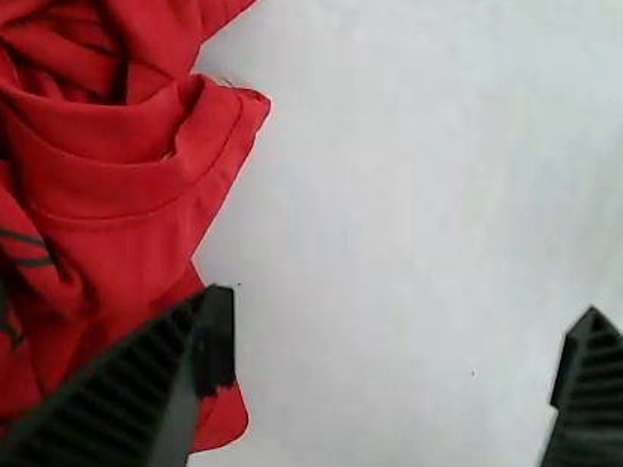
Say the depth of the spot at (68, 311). Around 18 centimetres
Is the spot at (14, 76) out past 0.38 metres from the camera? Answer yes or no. No
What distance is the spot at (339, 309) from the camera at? Around 23 centimetres
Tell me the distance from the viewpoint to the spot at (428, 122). Around 21 centimetres
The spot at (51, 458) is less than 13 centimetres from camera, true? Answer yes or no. Yes
